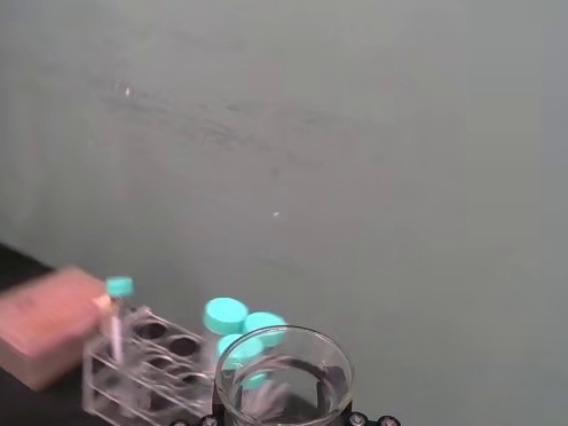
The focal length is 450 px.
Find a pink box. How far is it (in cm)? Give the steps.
Position in the image: (34, 326)
Opposite edges: (27, 282), (64, 372)
Size in the image = √((64 − 27)² + (372 − 282)²) = 97 px
Physical size ≈ 9.6 cm
Distance = focal length × physical size ÷ size in the image = 450 × 9.6 ÷ 97 = 44.5 cm
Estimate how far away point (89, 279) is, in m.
0.48
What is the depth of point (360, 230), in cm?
67.5
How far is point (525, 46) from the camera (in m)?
0.52
